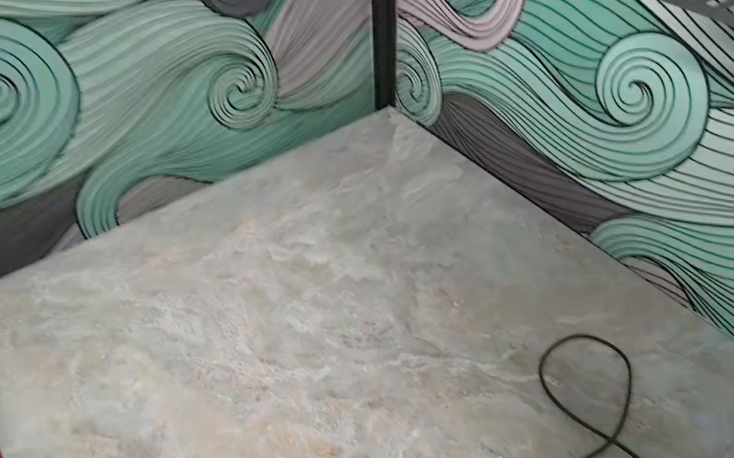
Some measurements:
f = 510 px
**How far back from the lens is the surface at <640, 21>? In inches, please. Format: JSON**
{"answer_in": 21.6}

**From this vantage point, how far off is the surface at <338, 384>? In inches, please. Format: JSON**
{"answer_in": 20.9}

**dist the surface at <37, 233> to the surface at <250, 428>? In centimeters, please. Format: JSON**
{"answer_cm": 43.9}

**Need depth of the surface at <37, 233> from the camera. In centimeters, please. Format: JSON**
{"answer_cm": 72.9}

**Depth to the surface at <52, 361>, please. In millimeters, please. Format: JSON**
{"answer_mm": 572}

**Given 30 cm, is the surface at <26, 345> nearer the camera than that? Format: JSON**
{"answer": false}

